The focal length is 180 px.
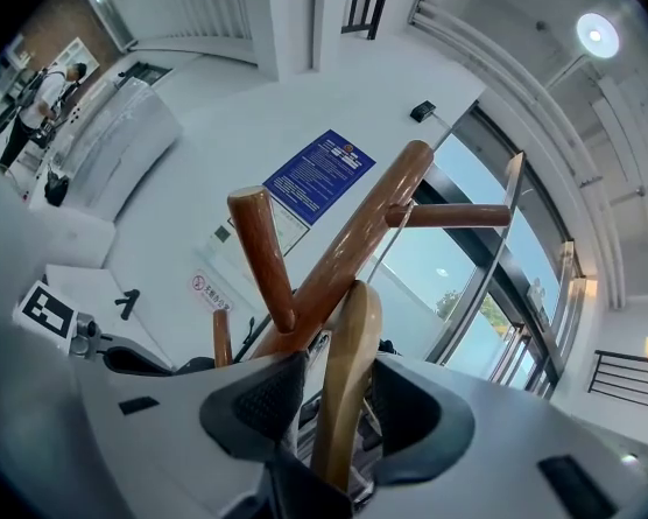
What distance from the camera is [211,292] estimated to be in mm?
702

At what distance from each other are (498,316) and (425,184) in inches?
50.81

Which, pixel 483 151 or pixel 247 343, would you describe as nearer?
pixel 247 343

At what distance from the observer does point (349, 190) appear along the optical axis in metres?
0.735

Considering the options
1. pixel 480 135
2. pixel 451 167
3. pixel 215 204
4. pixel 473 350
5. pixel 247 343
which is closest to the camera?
pixel 247 343

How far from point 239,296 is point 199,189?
0.544m

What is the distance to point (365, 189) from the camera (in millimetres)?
740

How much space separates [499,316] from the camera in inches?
41.94

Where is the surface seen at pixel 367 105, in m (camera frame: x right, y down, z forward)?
(0.235, -0.896, 0.814)

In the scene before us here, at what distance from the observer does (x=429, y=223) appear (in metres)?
0.124

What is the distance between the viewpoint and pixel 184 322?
2.215ft

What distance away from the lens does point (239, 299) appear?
689 millimetres

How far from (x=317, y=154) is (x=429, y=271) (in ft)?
3.377

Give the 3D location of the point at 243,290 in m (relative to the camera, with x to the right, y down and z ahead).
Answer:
(-0.324, 0.124, 0.670)

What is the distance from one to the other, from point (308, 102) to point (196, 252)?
3.209ft

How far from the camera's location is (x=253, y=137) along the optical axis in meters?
0.765

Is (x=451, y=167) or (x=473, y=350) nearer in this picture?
(x=473, y=350)
